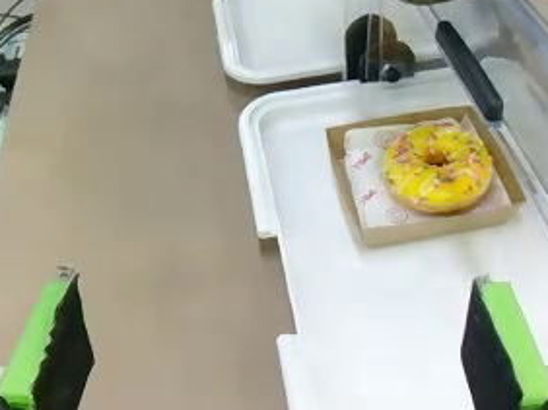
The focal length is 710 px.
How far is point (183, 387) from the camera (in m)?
0.48
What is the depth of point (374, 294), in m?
0.52
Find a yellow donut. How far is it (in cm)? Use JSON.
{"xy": [440, 168], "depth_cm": 57.8}
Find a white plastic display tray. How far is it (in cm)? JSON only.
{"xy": [278, 22], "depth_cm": 84.0}
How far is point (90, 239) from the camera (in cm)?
60.9
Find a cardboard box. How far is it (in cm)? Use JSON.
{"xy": [473, 220], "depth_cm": 54.8}
